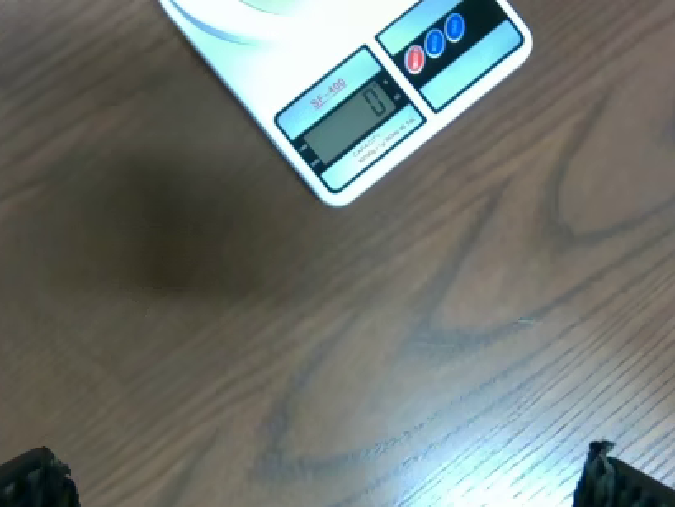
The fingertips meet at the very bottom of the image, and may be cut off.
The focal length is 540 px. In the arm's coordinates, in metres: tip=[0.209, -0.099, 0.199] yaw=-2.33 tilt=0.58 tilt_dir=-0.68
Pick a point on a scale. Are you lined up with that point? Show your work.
Scale: pixel (352, 73)
Going straight down, the gripper lands at: (341, 401)
Offset right in the image ~ 0.004 m
Offset up in the image ~ 0.180 m
Image right, in the arm's axes = (cos(yaw), sin(yaw)) = (cos(-2.33), sin(-2.33)) = (-0.688, -0.725)
Image up, in the arm's axes = (-sin(yaw), cos(yaw)) = (0.725, -0.688)
Move = offset right * image right + offset up * image up = 0.004 * (-0.688, -0.725) + 0.180 * (0.725, -0.688) = (0.128, -0.127) m
Goal = tip + move = (0.209, -0.099) + (0.128, -0.127) = (0.337, -0.226) m
Length of the move = sqrt(0.128**2 + (-0.127)**2) = 0.180 m
Lined up (within 0.02 m)? 0.180 >= 0.02, so no
